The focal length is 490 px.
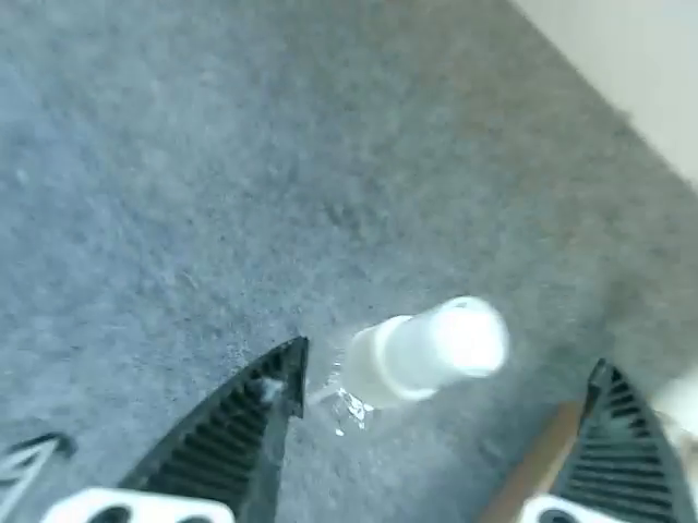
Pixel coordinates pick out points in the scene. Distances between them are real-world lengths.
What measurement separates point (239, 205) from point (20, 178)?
10.8cm

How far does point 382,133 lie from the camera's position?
292 millimetres

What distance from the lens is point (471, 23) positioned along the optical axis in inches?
13.22

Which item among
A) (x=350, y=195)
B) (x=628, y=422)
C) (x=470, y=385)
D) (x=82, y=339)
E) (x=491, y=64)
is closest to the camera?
(x=628, y=422)

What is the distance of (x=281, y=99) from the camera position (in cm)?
28.9

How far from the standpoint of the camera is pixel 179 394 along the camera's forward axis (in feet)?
0.74

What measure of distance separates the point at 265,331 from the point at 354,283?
5.2cm

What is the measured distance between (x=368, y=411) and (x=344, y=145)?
149 mm

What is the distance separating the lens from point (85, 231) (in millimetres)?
244

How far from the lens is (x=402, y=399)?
0.408 feet

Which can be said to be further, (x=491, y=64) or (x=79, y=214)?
(x=491, y=64)

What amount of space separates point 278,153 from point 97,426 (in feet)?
0.53

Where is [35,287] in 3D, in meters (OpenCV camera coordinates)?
(-0.153, 0.012, 0.231)

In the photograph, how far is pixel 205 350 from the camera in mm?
233

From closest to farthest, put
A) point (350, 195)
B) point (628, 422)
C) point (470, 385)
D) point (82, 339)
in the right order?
1. point (628, 422)
2. point (82, 339)
3. point (470, 385)
4. point (350, 195)

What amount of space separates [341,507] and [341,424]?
0.04m

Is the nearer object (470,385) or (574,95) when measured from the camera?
(470,385)

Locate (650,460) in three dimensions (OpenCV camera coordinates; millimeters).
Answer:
(49, 34, 84)

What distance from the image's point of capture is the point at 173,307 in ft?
0.78

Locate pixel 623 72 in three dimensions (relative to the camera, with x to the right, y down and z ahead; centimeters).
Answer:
(16.9, -12.3, 31.9)

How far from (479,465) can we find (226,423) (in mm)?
181

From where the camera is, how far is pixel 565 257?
0.28 m

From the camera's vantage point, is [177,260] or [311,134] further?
[311,134]
